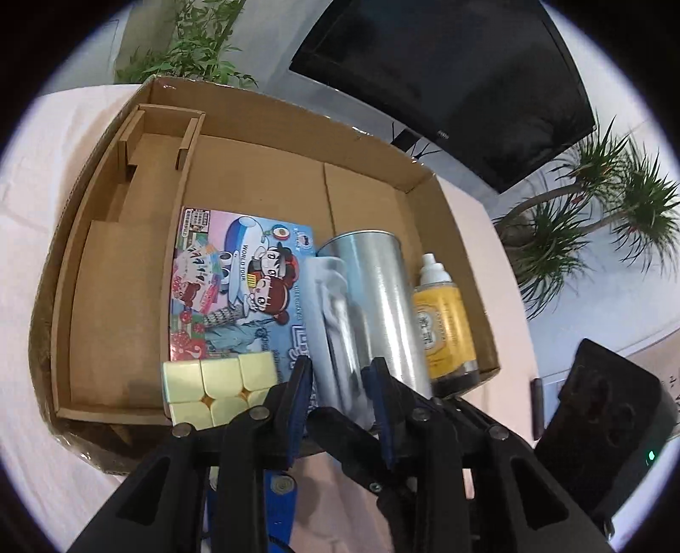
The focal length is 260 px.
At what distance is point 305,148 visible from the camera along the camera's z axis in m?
0.326

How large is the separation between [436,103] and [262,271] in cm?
79.4

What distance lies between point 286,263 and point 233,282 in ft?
0.167

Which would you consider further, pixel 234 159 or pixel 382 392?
pixel 234 159

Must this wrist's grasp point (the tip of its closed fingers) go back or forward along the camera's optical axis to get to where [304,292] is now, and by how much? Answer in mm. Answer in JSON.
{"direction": "forward", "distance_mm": 48}

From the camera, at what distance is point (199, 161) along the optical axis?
23.9 cm

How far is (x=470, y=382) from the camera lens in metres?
0.225

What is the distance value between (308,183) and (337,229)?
0.248 feet

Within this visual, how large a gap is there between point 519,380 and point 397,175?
540 millimetres

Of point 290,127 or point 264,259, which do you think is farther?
point 290,127

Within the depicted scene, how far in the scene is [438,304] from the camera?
0.805 ft

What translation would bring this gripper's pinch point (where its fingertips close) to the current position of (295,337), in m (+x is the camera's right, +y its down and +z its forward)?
(-0.036, 0.002, 0.068)

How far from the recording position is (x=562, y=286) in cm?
110.1

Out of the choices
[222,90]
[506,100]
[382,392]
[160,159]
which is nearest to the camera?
[382,392]

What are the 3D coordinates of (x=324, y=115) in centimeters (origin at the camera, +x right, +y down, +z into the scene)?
(-2.3, -22.7, 28.3)

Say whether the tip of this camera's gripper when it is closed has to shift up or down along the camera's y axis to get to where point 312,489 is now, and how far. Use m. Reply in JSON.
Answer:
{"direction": "down", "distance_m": 0.148}

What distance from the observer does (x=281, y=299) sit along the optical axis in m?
0.204

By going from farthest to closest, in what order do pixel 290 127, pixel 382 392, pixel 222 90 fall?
pixel 290 127 → pixel 222 90 → pixel 382 392

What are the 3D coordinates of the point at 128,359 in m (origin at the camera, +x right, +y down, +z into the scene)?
(-0.133, 0.043, 0.117)

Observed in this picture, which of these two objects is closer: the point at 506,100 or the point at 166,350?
the point at 166,350

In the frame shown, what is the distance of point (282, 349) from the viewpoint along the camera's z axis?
18.9 centimetres

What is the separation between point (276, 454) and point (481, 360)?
325 millimetres

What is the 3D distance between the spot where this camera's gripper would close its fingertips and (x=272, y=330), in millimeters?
79

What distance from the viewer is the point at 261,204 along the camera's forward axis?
0.266 metres

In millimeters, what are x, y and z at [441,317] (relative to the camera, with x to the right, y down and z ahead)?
(98, 26, 242)

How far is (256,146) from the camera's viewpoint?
0.964 feet

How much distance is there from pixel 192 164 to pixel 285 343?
0.731 ft
